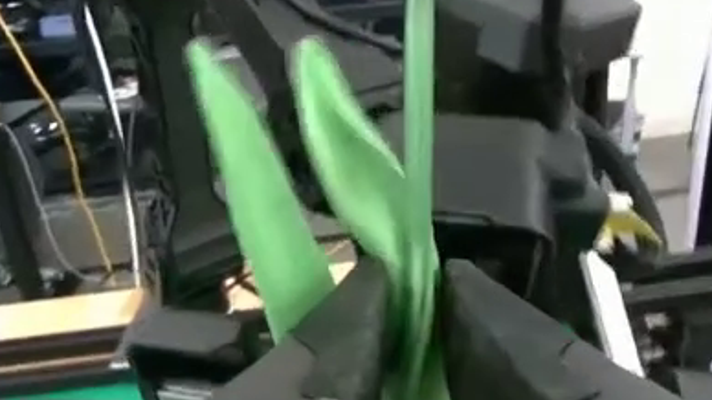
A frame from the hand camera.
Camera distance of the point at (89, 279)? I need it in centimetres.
232.4 cm
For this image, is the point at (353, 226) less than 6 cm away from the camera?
no
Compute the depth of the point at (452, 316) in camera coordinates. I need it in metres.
0.093 m
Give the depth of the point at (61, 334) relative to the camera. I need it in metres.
0.621 m
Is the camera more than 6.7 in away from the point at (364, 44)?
yes
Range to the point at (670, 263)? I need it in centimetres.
62.9 cm
